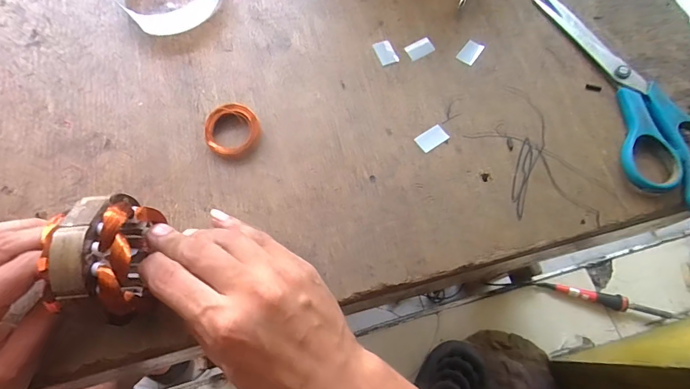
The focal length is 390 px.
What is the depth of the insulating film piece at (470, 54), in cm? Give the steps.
Edges: (477, 42), (462, 62)
True size parallel to the image plane ≈ 2.2 cm
Size in the image = √((477 − 462)² + (62 − 42)²) = 25 px
Depth = focal length × true size ÷ size in the image = 390 × 2.2 ÷ 25 = 34.3 cm
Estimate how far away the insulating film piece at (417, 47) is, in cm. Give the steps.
Edges: (408, 55), (432, 43)
True size parallel to the image plane ≈ 2.4 cm
Size in the image = √((432 − 408)² + (55 − 43)²) = 27 px
Depth = focal length × true size ÷ size in the image = 390 × 2.4 ÷ 27 = 34.7 cm
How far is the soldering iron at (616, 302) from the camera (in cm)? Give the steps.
Edges: (537, 283), (680, 318)
True size parallel to the image plane ≈ 27.4 cm
Size in the image = √((680 − 537)² + (318 − 283)²) = 147 px
Depth = focal length × true size ÷ size in the image = 390 × 27.4 ÷ 147 = 72.7 cm
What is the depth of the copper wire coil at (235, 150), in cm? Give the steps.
Edges: (203, 131), (261, 131)
True size parallel to the image plane ≈ 4.6 cm
Size in the image = 261 − 203 = 58 px
Depth = focal length × true size ÷ size in the image = 390 × 4.6 ÷ 58 = 30.9 cm
